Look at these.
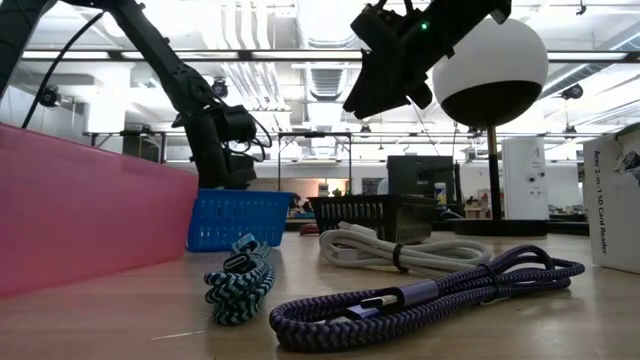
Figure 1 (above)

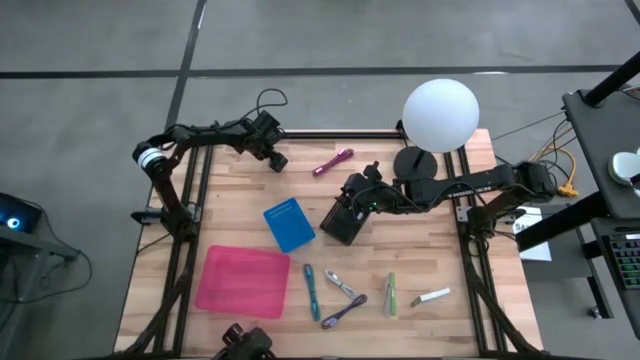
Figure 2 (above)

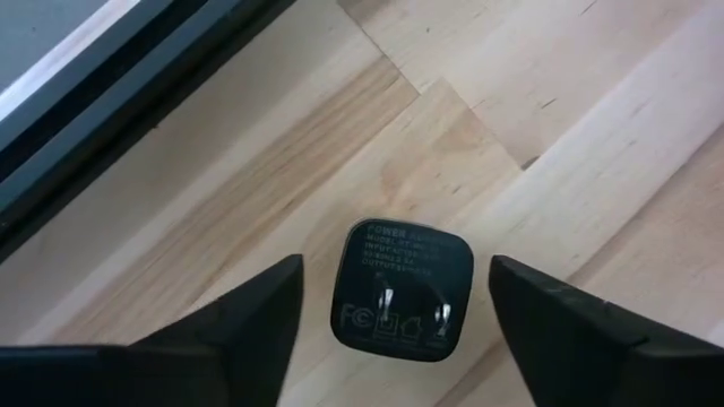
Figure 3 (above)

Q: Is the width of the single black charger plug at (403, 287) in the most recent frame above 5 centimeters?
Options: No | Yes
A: No
